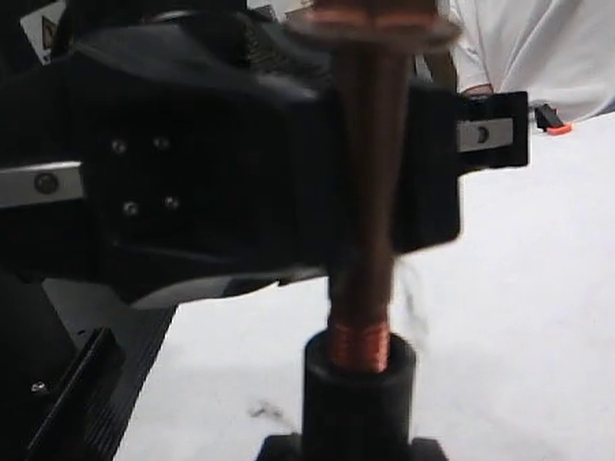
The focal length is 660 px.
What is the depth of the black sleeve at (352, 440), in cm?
10.6
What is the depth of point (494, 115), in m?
0.170
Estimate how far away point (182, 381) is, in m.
0.394
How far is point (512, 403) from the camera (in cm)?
29.8
